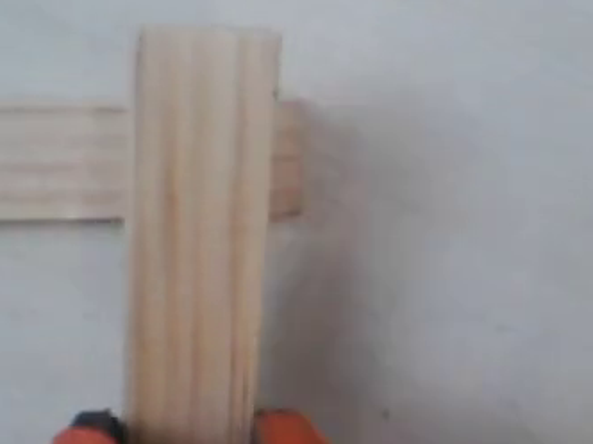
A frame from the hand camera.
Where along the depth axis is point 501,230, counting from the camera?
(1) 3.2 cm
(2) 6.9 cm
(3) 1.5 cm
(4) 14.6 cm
(4) 14.6 cm
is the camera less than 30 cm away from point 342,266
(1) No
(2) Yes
(2) Yes
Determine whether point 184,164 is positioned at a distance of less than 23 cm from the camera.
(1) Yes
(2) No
(1) Yes
